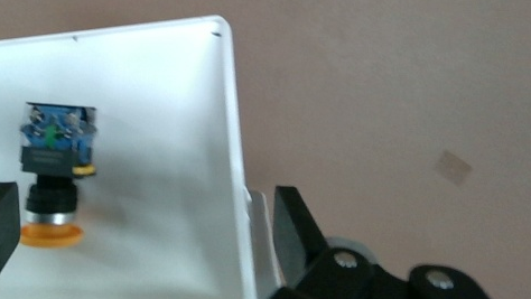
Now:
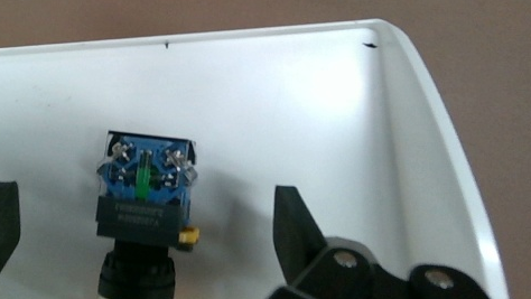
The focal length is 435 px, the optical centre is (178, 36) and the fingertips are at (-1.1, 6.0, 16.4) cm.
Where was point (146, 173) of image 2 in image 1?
[52, 129]
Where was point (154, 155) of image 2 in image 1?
[57, 117]
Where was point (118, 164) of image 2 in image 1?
[33, 124]
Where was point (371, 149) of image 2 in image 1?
[208, 110]
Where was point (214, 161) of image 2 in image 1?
[110, 119]
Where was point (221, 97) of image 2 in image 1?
[114, 75]
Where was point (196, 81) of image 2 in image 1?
[96, 64]
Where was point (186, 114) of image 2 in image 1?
[90, 88]
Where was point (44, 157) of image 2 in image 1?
out of view
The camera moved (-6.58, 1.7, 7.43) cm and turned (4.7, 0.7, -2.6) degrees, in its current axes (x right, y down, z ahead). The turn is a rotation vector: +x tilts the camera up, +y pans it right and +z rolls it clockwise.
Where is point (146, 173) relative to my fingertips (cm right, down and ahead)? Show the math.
Match in image 1: (52, 129)
Lens distortion: small
Without the rotation = (52, 129) rotated by (-4.7, -0.7, 2.6) degrees = (39, 161)
Parallax in x = 39 - 146 = -107 px
Pixels from centre = 39 - 178 = -139 px
Depth = (focal length * move right - pixels from centre * move ahead) / parallax = (435 * (-6.58) - (-139) * 7.43) / (-107) = (-2862.3 - (-1032.77)) / (-107) = -1829.53 / (-107) = 17.1 cm
Right of the camera = (x - centre x) * depth / focal length = (146 - 178) * 17.1 / 435 = -1.3 cm
Down from the camera = (y - centre y) * depth / focal length = (173 - 36) * 17.1 / 435 = 5.4 cm
From the fingertips = (right, down, depth) - fingertips = (-1.3, 5.4, 17.1) - (-1.1, 6.0, 16.4) = (-0.2, -0.6, 0.7) cm
Between the fingers? maybe
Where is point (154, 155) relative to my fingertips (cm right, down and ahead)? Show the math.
Match in image 1: (57, 117)
Lens distortion: small
Without the rotation = (57, 117) rotated by (-4.7, -0.7, 2.6) degrees = (45, 149)
Parallax in x = 45 - 154 = -109 px
Pixels from centre = 45 - 178 = -133 px
Depth = (focal length * move right - pixels from centre * move ahead) / parallax = (435 * (-6.58) - (-133) * 7.43) / (-109) = (-2862.3 - (-988.19)) / (-109) = -1874.11 / (-109) = 17.2 cm
Right of the camera = (x - centre x) * depth / focal length = (154 - 178) * 17.2 / 435 = -0.9 cm
Down from the camera = (y - centre y) * depth / focal length = (155 - 36) * 17.2 / 435 = 4.7 cm
From the fingertips = (right, down, depth) - fingertips = (-0.9, 4.7, 17.2) - (-1.1, 6.0, 16.4) = (0.2, -1.3, 0.8) cm
Between the fingers? maybe
